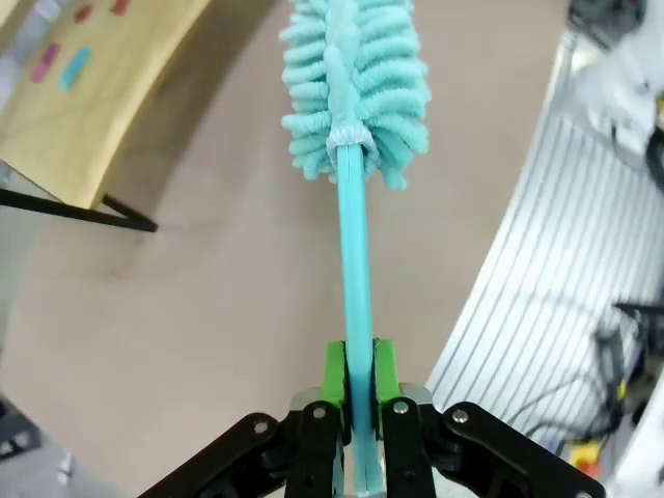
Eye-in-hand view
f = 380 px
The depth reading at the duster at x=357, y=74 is 12.5 centimeters.
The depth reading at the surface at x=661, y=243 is 61.7 centimeters.
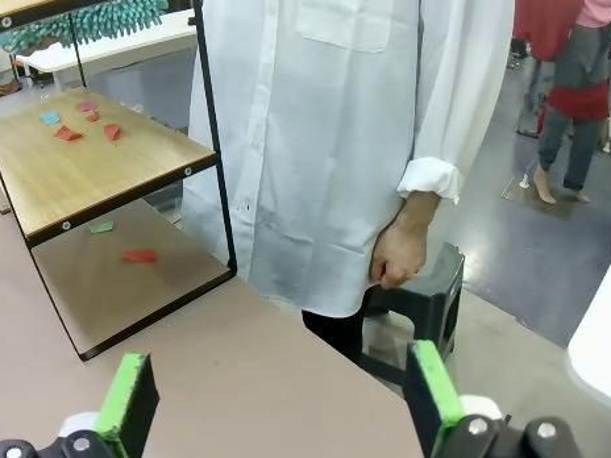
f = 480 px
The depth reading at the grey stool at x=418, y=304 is 117.2 centimeters.
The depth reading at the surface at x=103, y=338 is 47.2 centimeters.
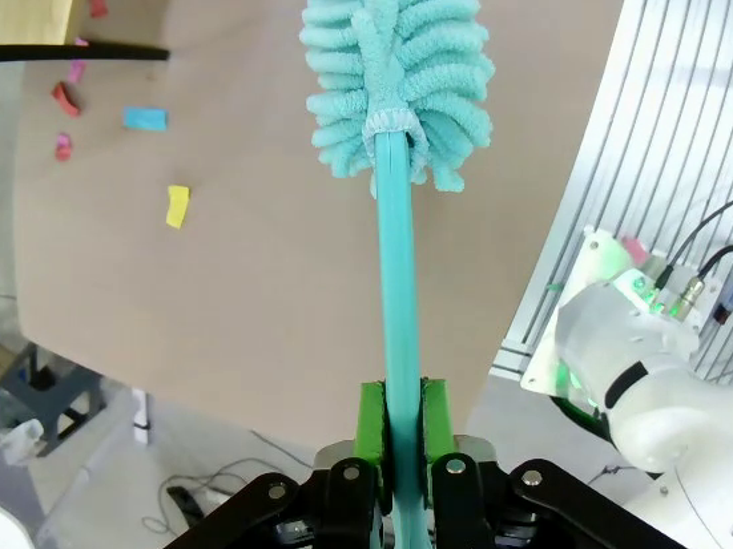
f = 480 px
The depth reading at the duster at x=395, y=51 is 13.4 centimeters.
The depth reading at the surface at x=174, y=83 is 41.5 centimeters.
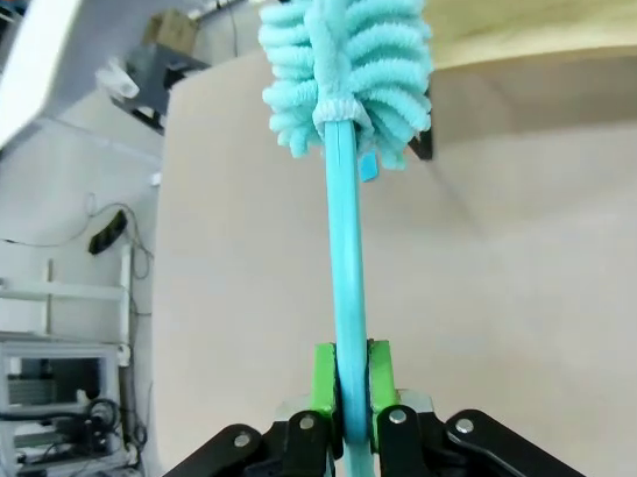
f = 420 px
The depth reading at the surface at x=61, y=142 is 267.8 centimeters.
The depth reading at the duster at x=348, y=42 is 12.6 centimeters.
